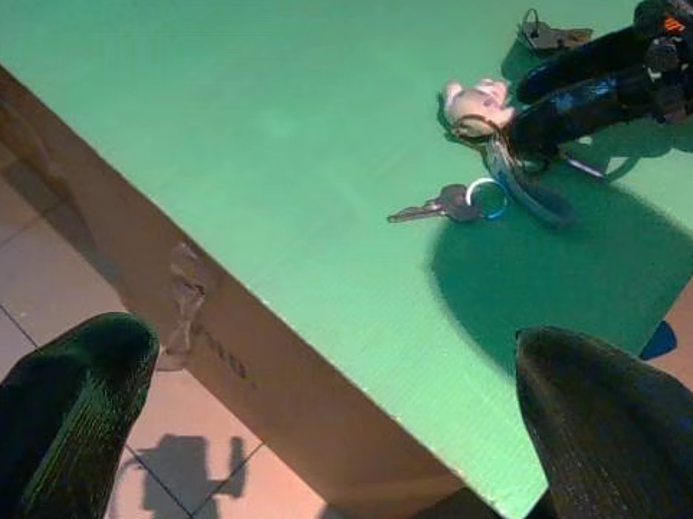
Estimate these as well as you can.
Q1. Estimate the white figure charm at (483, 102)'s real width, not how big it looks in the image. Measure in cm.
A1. About 3.6 cm

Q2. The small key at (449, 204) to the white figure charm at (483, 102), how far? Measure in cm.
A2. About 6.8 cm

